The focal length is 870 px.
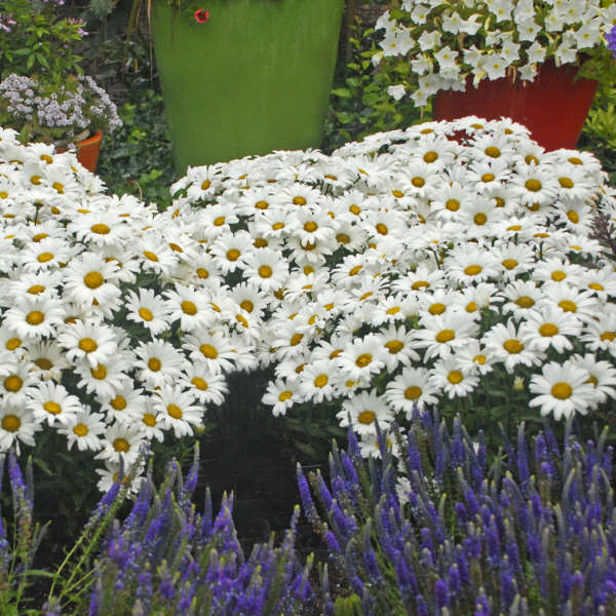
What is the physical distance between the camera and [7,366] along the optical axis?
201 centimetres

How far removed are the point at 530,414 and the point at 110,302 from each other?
1094 mm

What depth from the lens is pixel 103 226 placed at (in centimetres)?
243

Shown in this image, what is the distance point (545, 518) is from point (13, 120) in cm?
375

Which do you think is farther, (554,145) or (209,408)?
(554,145)

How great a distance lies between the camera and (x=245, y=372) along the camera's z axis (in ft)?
8.84

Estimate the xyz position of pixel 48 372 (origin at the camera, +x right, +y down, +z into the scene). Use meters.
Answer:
(-0.61, 0.15, 2.07)

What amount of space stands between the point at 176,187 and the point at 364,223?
88 centimetres

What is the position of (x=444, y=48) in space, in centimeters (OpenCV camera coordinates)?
(66, -127, 427)

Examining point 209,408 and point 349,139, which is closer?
point 209,408

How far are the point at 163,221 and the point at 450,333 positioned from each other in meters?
1.03

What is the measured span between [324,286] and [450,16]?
224 centimetres

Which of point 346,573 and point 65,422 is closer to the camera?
point 346,573

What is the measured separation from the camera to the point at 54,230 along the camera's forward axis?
2.47 m

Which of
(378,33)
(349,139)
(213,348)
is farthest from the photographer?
(378,33)

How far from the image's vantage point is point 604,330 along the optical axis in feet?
7.13

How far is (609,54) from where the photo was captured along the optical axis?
13.7 ft

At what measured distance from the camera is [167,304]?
2.32 meters

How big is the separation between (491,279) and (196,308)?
85 centimetres

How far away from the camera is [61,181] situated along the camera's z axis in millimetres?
2910

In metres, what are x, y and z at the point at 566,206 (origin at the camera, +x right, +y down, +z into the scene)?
(0.85, -0.33, 2.87)

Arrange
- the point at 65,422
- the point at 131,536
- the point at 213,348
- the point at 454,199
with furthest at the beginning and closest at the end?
the point at 454,199, the point at 213,348, the point at 65,422, the point at 131,536

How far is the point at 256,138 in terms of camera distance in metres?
4.70
